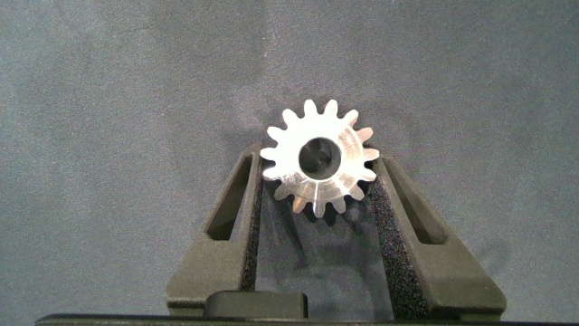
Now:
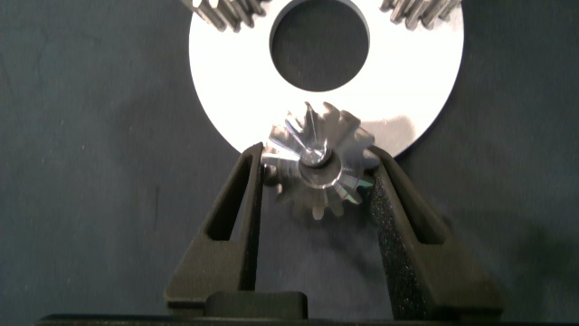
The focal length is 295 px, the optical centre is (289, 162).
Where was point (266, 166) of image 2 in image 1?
moved
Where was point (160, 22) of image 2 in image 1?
out of view
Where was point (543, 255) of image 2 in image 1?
out of view
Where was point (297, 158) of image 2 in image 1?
moved
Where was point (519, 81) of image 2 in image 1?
out of view
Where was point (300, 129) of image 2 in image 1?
moved
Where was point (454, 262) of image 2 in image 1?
on the gripper
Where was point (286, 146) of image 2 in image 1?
moved
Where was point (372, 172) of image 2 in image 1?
on the gripper
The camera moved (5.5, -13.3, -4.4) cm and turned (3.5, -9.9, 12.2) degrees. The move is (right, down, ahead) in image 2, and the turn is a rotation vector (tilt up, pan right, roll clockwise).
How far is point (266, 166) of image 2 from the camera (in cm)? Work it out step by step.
In image 1: it moved, so can't triangulate
Estimated depth ≈ 11.0 cm
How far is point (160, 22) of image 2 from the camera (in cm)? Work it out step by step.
In image 1: out of view, so can't triangulate
Estimated depth ≈ 16.6 cm
